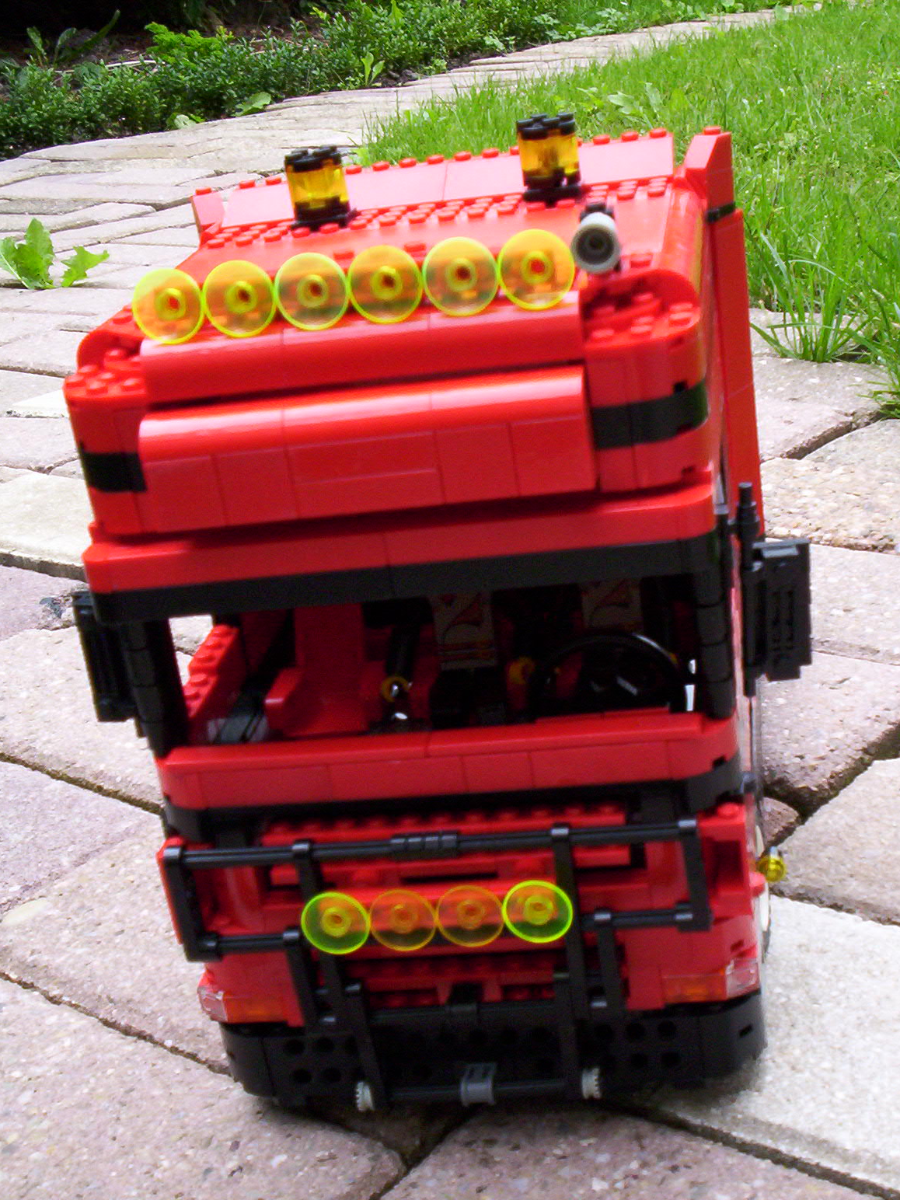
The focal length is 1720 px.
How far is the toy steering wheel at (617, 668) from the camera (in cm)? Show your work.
Edges: (528, 685), (687, 678)
Real size ≈ 3.8 cm
Size in the image = √((687 − 528)² + (685 − 678)²) = 159 px
Distance from the camera = focal length × real size ÷ size in the image = 1720 × 3.8 ÷ 159 = 41.1 cm
